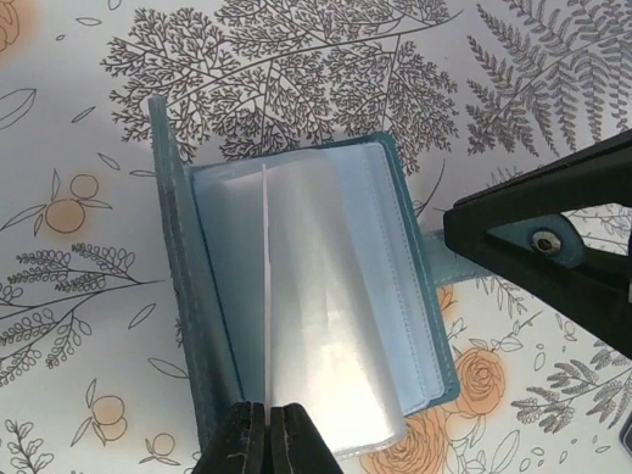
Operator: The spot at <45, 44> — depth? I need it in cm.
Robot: Approximately 15.9 cm.
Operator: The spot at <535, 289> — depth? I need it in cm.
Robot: Approximately 18.4 cm.
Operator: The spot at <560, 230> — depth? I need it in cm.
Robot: Approximately 18.3 cm.
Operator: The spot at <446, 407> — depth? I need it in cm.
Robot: Approximately 20.8 cm.
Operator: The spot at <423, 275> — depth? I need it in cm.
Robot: Approximately 19.7 cm.
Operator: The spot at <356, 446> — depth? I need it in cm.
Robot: Approximately 15.9 cm.
